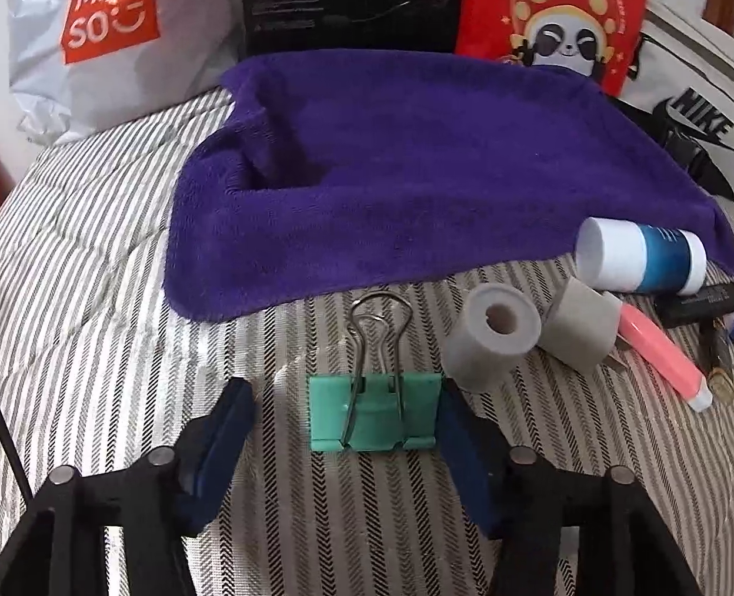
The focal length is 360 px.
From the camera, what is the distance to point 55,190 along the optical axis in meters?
0.192

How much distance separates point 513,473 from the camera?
71mm

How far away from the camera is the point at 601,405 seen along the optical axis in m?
0.123

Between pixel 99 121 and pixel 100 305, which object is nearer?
pixel 100 305

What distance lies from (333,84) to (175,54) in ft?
0.454

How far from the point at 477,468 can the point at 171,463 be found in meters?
0.071

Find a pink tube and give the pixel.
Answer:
(664,355)

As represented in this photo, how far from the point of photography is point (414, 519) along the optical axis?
0.324ft

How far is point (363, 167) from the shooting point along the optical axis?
7.72 inches

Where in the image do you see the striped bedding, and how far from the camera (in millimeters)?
(112, 325), 131 millimeters

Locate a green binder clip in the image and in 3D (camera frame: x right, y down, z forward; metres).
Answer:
(373,414), at (0.002, 0.037, 0.111)

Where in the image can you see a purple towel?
(405, 178)

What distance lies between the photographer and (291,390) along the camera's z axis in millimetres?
123

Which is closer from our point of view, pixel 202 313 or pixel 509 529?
pixel 509 529

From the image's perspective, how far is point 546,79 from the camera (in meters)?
0.276

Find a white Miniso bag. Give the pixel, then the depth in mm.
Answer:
(112, 20), 151 mm

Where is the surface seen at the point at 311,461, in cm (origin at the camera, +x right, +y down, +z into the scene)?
(-1.7, 5.4, 10.9)

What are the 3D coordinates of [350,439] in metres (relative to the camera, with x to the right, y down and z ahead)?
(-0.005, 0.045, 0.109)

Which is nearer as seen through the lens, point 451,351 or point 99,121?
point 451,351

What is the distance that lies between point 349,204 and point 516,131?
0.194 m

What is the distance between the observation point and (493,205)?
0.139m

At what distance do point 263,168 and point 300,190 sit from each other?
0.031 m
